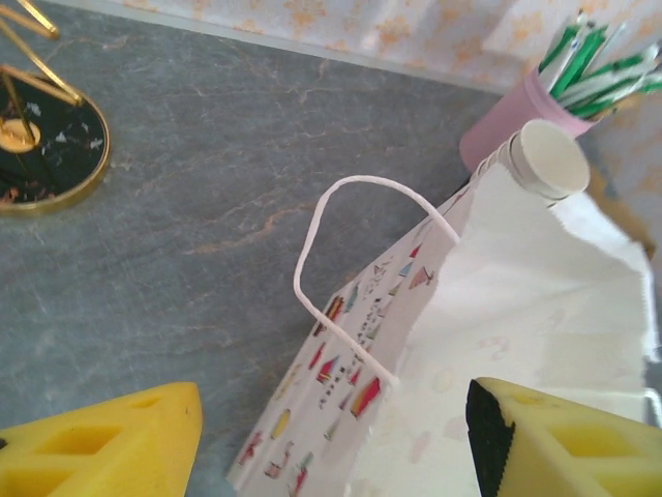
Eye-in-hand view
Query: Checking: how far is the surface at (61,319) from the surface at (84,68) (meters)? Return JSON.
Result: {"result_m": 0.289}
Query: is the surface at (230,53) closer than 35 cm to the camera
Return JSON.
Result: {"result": false}
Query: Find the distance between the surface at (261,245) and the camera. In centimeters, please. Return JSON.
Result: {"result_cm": 45.4}
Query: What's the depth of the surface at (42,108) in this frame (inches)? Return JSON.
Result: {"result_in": 15.9}
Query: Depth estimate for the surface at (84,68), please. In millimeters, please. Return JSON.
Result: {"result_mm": 459}
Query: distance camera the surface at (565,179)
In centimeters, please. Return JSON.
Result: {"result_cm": 40.4}
